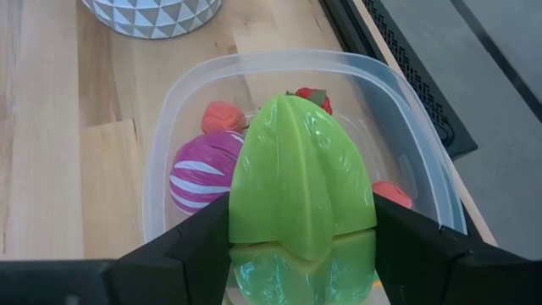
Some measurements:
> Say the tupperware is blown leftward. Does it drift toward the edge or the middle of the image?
The middle.
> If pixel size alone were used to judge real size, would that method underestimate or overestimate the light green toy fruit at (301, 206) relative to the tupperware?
Overestimate.
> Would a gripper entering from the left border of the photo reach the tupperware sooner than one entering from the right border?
No.
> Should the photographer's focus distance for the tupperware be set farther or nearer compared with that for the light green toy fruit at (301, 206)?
Farther.
